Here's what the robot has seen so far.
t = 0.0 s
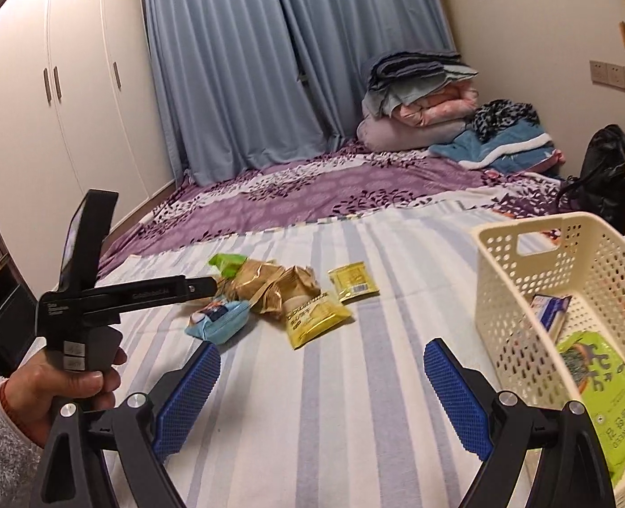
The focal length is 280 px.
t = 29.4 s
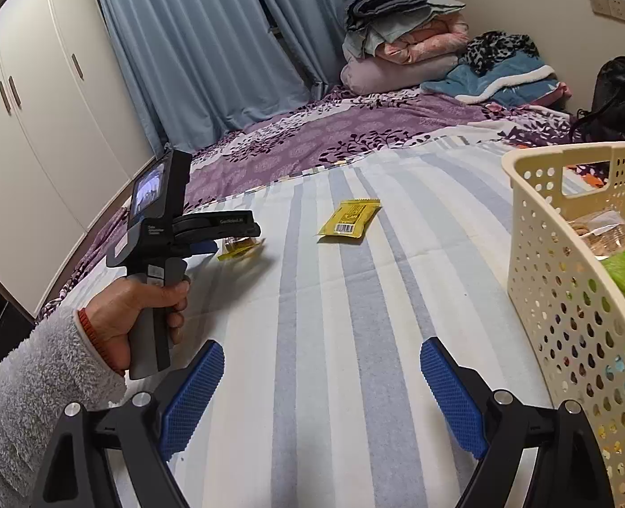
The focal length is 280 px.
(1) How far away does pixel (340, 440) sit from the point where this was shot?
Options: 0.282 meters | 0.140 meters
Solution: 0.140 meters
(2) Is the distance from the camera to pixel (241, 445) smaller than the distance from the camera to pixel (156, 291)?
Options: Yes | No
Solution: Yes
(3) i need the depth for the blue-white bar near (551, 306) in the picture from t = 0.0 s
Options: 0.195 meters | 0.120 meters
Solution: 0.195 meters
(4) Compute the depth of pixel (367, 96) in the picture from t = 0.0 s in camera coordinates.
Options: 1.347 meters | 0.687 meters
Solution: 1.347 meters
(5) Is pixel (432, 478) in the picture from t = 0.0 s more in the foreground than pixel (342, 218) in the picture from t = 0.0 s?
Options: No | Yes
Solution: Yes
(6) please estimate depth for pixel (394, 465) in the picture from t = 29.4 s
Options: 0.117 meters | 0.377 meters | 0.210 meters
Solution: 0.117 meters
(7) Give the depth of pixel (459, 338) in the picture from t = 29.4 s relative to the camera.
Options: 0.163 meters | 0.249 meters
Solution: 0.163 meters
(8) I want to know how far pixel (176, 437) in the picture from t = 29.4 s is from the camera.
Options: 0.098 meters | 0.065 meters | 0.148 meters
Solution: 0.065 meters
